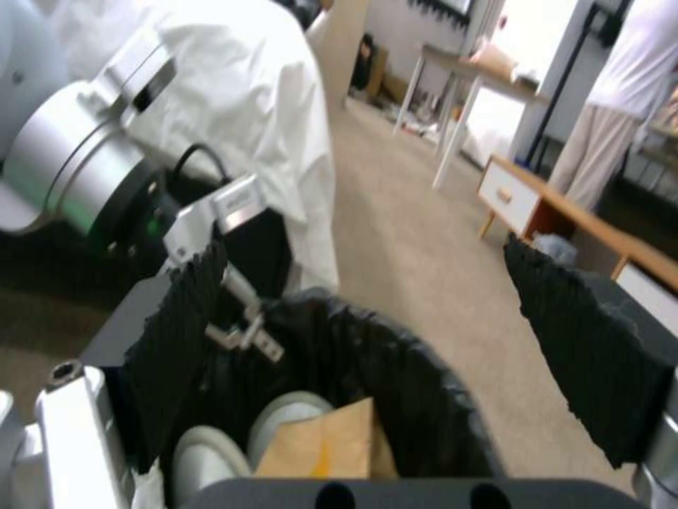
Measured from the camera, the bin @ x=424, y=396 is 269 millimeters away.
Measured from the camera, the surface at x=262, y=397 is 308 millimeters away.
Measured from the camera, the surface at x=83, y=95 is 234 millimeters away.
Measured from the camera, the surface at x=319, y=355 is 312 millimeters away.
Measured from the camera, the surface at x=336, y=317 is 307 millimeters away.
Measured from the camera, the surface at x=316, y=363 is 313 millimeters away.
